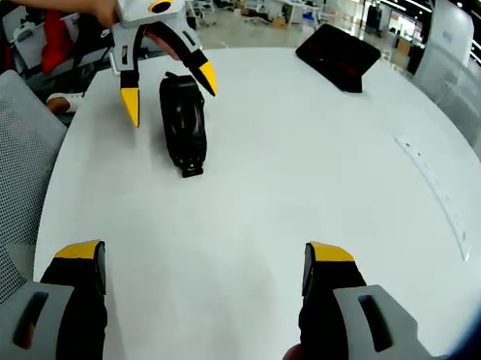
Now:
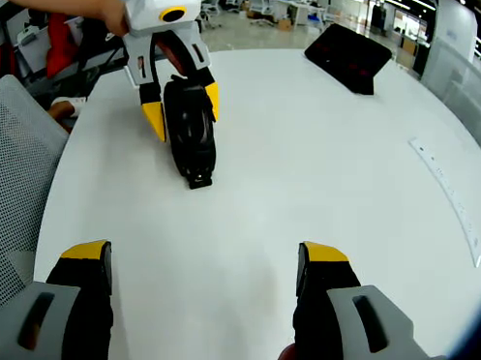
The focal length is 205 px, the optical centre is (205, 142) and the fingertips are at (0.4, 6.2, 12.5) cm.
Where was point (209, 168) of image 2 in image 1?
[200, 158]
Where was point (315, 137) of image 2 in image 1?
[302, 132]
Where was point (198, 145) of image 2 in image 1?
[191, 136]
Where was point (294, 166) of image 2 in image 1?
[282, 160]
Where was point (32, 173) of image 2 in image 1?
[32, 165]
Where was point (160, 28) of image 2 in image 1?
[149, 19]
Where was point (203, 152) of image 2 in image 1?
[195, 143]
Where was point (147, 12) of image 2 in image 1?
[137, 4]
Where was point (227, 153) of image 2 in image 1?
[220, 146]
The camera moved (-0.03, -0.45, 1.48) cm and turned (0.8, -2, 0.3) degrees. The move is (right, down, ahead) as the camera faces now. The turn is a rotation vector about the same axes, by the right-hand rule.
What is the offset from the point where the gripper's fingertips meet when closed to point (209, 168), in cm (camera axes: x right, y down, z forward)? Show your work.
Same point in image 1: (200, 158)
Lens distortion: small
Without the rotation = (200, 158) rotated by (-0.8, 2, -0.3) degrees = (207, 161)
Disparity in y = 161 − 168 = -7 px, too small to triangulate
Depth by eye ≈ 21.1 cm
Right of the camera = (x − centre x) × depth / focal length = (209 − 205) × 21.1 / 205 = 0.4 cm
Down from the camera = (y − centre y) × depth / focal length = (168 − 142) × 21.1 / 205 = 2.7 cm
From the fingertips = (right, down, depth) − fingertips = (0.4, 2.7, 21.1) − (0.4, 6.2, 12.5) = (0.0, -3.5, 8.6) cm
Between the fingers? no
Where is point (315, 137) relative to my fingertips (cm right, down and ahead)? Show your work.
Same point in image 1: (302, 132)
Lens distortion: too large to triangulate
Depth by eye ≈ 25.1 cm
Right of the camera ≈ 15.0 cm
Down from the camera ≈ -0.6 cm
From the fingertips = (right, down, depth) − fingertips = (15.0, -0.6, 25.1) − (0.4, 6.2, 12.5) = (14.6, -6.8, 12.6) cm
Between the fingers? no
